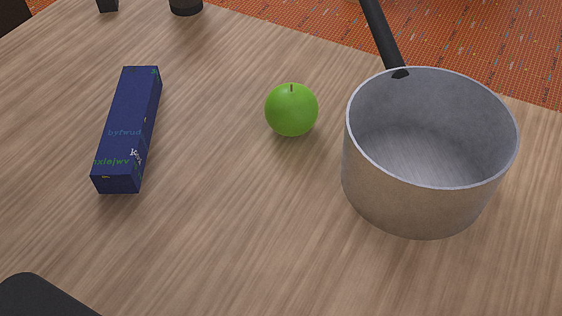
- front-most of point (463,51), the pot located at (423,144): pot located at (423,144)
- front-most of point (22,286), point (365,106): point (22,286)
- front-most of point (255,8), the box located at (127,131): box located at (127,131)
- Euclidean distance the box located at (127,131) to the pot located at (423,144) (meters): 0.352
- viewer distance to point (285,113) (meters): 0.546
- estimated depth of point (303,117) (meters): 0.550
